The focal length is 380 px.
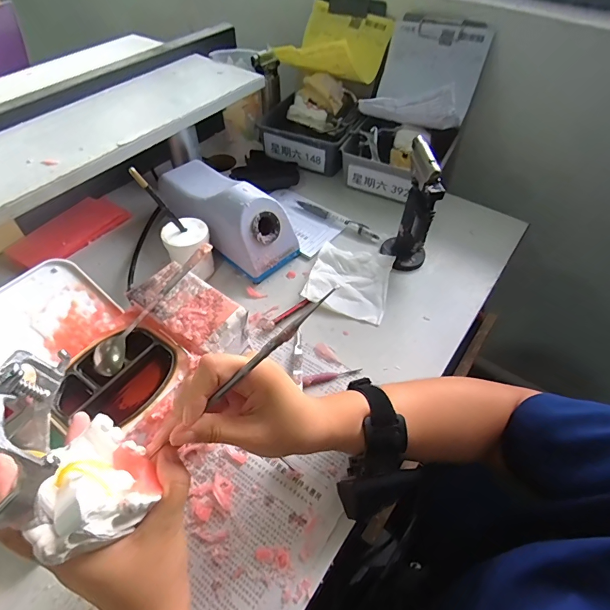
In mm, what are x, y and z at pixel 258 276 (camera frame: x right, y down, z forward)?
(-60, -37, 493)

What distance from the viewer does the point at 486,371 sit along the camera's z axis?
1.023 m

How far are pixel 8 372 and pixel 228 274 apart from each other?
0.344 metres

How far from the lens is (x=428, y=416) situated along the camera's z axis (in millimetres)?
345

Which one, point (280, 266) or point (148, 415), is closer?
point (148, 415)

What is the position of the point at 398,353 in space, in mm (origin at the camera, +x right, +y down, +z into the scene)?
(109, 57, 447)

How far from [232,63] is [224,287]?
41.6 centimetres

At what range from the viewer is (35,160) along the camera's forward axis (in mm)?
442

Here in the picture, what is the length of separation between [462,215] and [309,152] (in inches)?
11.02

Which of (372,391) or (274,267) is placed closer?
(372,391)

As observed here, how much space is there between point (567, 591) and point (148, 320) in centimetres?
38.8

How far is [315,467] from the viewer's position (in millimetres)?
360

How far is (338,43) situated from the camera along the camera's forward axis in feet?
1.946

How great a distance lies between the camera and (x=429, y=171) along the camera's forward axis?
434 mm

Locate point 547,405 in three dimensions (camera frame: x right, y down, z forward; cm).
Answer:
(21.3, 8.8, 33.9)

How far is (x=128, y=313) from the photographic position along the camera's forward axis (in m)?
0.407

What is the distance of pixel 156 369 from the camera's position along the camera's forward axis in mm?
379

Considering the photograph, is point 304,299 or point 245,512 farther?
point 304,299

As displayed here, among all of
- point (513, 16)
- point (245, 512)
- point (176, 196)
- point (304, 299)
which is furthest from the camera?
point (513, 16)

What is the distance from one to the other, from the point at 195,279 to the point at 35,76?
1.665 feet

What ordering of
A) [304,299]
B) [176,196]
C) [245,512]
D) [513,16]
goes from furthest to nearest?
[513,16] → [176,196] → [304,299] → [245,512]

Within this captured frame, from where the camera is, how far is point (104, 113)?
52.3 centimetres

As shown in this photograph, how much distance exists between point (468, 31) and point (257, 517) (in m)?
0.739
